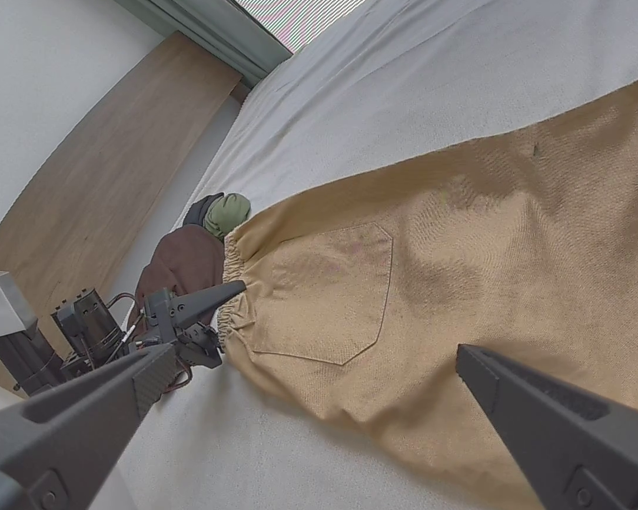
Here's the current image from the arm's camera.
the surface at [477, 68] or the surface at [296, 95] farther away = the surface at [296, 95]
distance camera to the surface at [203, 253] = 55 centimetres
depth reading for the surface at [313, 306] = 27 centimetres
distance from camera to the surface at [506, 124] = 22 centimetres
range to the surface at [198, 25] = 102 centimetres
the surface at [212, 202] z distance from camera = 61 centimetres
